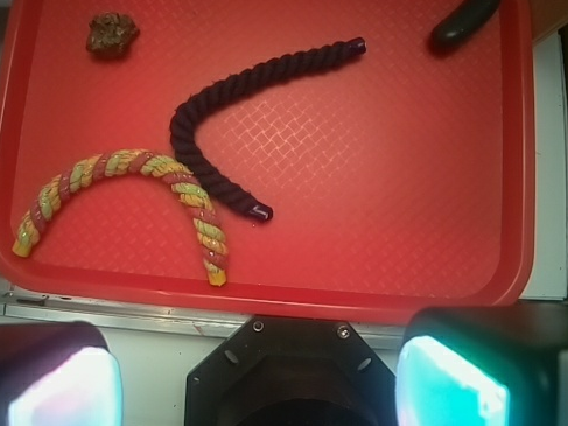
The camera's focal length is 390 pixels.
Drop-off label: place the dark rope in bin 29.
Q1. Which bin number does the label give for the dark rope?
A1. The label says the dark rope goes in bin 29.

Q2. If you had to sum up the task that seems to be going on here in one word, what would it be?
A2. Picking

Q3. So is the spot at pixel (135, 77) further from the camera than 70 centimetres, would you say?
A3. no

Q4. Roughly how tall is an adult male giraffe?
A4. An adult male giraffe is roughly 5 to 5.5 metres tall.

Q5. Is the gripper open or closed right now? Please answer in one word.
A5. Open

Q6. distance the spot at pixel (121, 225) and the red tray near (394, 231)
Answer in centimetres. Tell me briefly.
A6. Estimated: 20.3 centimetres.

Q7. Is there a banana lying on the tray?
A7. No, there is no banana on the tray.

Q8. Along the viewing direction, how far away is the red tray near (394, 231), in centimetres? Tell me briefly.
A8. About 29.1 centimetres.

